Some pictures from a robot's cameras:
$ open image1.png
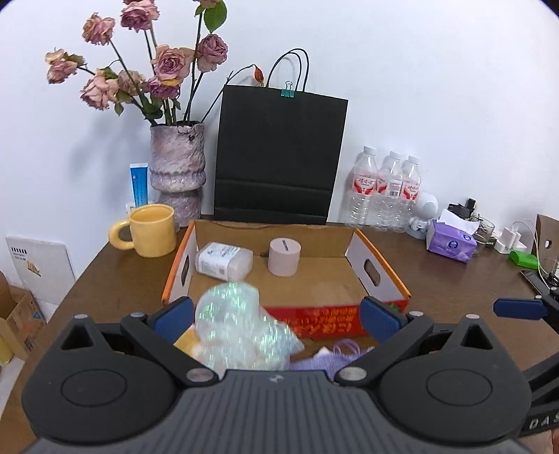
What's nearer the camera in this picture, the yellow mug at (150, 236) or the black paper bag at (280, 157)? the yellow mug
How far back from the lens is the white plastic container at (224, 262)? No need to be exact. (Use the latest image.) 16 inches
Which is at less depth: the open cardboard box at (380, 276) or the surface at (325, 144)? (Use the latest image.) the open cardboard box at (380, 276)
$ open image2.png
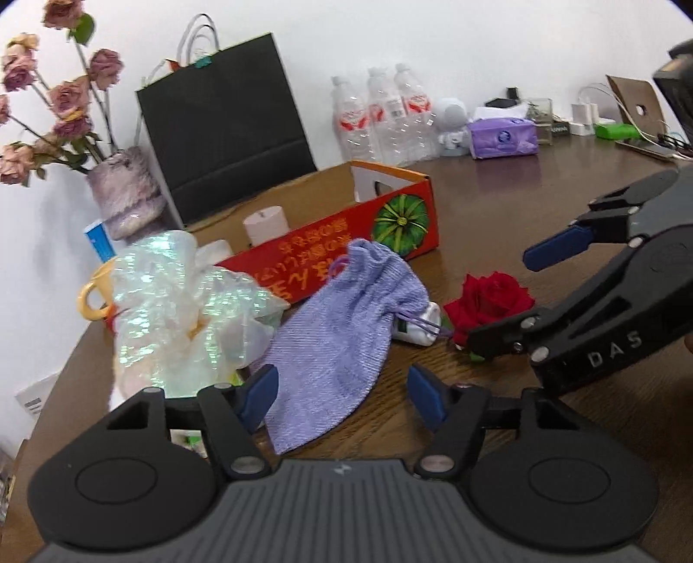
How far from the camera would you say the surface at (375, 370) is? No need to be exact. 7 inches
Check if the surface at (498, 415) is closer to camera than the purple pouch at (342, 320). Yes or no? yes
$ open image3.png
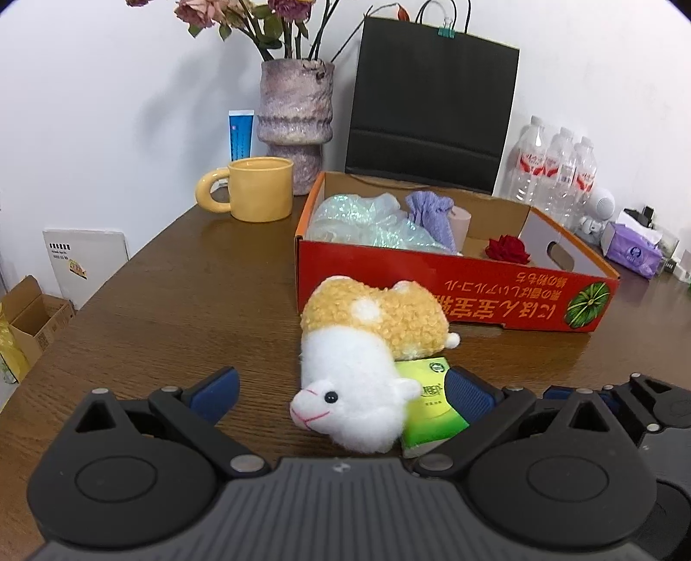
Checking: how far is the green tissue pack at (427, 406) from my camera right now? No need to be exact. 7 inches
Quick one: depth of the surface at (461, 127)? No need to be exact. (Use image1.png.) 24 inches
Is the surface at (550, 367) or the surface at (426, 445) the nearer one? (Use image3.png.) the surface at (426, 445)
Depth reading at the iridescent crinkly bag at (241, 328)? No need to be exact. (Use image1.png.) 9 inches
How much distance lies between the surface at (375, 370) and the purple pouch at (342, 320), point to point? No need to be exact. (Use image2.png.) 2 inches
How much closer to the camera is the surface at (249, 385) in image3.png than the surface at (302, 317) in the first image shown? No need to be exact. 4 inches
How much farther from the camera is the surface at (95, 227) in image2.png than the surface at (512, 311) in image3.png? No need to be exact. 9 inches
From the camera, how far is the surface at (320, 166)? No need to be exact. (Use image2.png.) 25 inches
